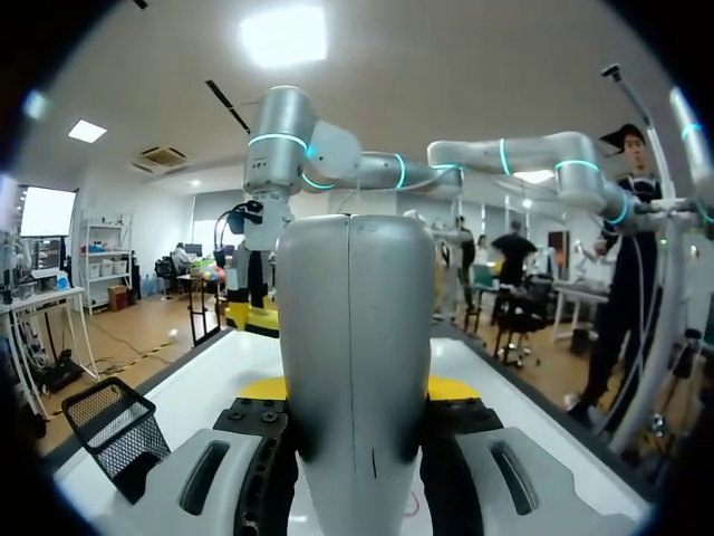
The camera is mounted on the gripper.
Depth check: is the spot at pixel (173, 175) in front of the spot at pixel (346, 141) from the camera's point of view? No
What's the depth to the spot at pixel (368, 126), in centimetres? 260.8 centimeters or so.
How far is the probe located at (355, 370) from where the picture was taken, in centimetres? Looks like 6.6 centimeters.
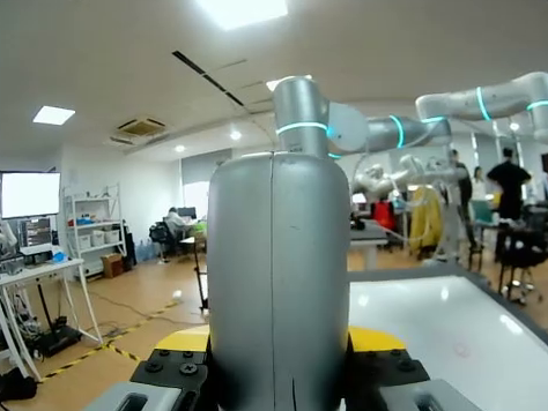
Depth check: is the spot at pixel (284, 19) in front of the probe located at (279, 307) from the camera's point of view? No
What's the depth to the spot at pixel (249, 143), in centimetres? 536.9 centimeters or so.
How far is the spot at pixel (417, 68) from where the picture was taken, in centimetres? Looks like 237.3 centimeters.
